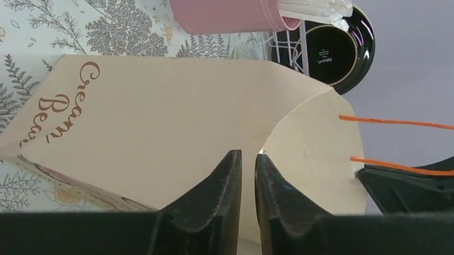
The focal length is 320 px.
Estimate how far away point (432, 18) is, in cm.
84.1
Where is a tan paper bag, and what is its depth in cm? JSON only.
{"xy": [127, 131], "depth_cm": 20.8}
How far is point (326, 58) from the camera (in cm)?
67.1
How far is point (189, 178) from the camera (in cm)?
17.1
